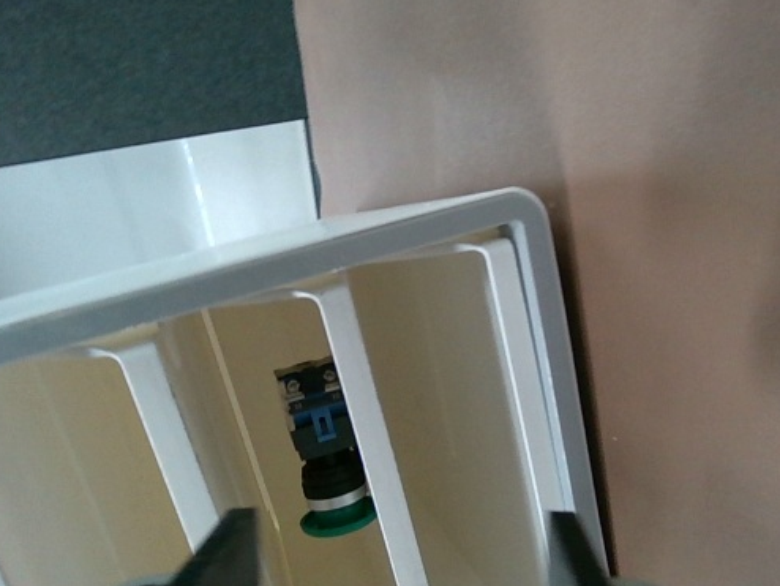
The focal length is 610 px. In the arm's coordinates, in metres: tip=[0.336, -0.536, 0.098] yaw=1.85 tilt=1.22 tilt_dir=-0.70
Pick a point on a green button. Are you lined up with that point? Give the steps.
Green button: at (326, 466)
Where the gripper would land if lowered straight down: (697, 433)
Error right in the image ≈ -0.099 m
Error up in the image ≈ -0.069 m
Image right, in the arm's axes = (cos(yaw), sin(yaw)) = (cos(1.85), sin(1.85)) = (-0.276, 0.961)
Image up, in the arm's axes = (-sin(yaw), cos(yaw)) = (-0.961, -0.276)
Move = error right × image right + error up × image up = -0.099 × (-0.276, 0.961) + (-0.069) × (-0.961, -0.276) = (0.094, -0.076) m
New position = tip + move = (0.336, -0.536) + (0.094, -0.076) = (0.430, -0.612) m
Length of the move = √(0.094² + (-0.076)²) = 0.121 m
Lined up (within 0.02 m)? 0.121 ≥ 0.02, so no
